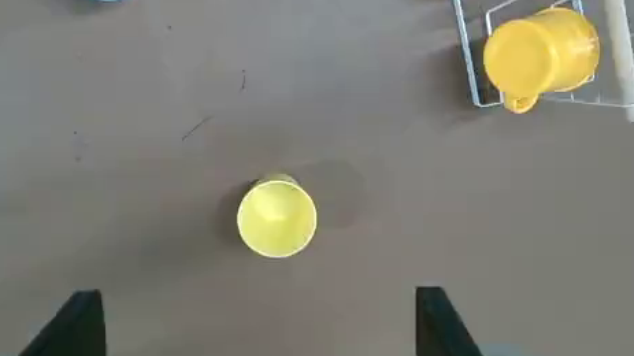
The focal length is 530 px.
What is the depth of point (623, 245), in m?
0.605
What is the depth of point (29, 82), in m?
0.574
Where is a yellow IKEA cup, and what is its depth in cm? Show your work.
Position in the image: (277, 217)
Edges: (248, 247), (304, 190)
Apparent span = sqrt((304 - 248)^2 + (247 - 190)^2) = 80 px
Real span: about 8.2 cm
Depth = focal length * real span / apparent span = 530 * 8.2 / 80 = 54.3 cm
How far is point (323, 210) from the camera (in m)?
0.594
